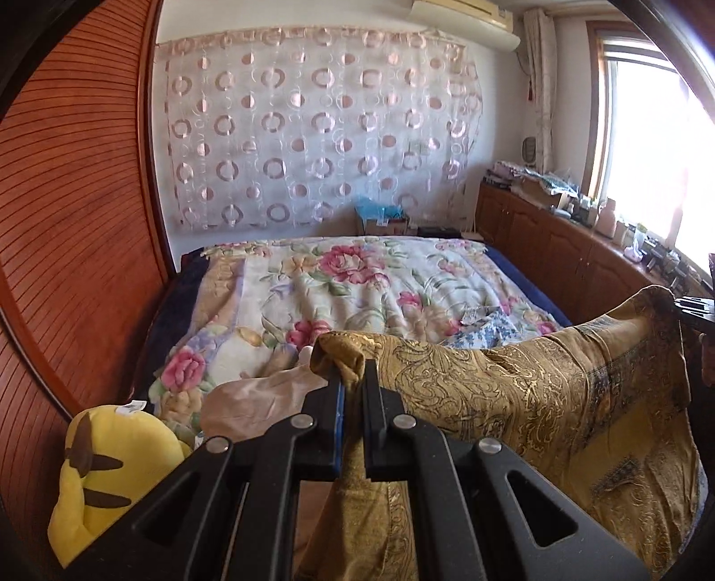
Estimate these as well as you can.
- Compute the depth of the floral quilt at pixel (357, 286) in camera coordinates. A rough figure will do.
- ~1.0 meters
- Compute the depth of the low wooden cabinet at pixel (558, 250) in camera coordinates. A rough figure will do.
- ~1.3 meters
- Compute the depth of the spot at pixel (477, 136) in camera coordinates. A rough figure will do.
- ~1.7 meters
